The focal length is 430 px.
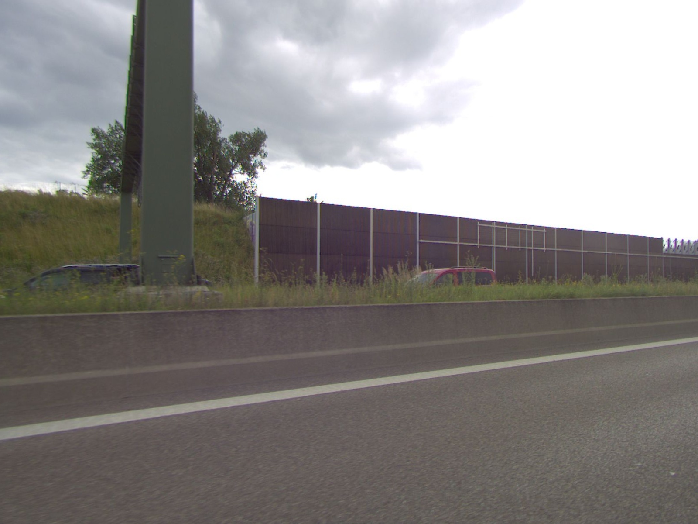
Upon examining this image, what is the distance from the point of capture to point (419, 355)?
6.78 meters

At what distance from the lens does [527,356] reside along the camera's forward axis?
7.14 m

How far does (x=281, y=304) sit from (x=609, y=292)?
799cm

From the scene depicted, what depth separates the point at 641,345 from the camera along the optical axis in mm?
8332

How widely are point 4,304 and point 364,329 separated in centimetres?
434

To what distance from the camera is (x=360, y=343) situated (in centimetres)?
636

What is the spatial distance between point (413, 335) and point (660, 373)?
3.56 meters

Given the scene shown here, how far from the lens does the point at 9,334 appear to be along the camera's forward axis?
14.5 ft

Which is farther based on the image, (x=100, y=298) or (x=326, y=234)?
(x=326, y=234)

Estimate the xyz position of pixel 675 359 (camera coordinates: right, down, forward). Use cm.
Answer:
(551, 157, 712)

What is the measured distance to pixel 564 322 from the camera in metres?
8.72

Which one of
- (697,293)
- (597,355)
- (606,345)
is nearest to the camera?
(597,355)

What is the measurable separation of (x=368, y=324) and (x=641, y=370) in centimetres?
409

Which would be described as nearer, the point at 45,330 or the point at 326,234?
the point at 45,330

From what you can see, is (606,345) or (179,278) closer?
(179,278)

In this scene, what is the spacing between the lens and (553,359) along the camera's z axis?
7011 millimetres

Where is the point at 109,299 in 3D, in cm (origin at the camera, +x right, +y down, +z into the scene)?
(-302, 45, 549)

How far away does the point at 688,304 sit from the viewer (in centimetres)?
1146

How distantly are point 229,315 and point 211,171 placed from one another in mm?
70329

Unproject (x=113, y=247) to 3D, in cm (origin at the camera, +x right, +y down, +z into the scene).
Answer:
(-1772, -102, 3276)

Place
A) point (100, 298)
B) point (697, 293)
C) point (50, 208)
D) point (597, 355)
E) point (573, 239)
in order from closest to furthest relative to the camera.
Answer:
point (100, 298) → point (597, 355) → point (697, 293) → point (50, 208) → point (573, 239)

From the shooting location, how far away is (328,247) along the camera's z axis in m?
35.0

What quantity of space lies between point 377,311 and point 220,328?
7.72 feet
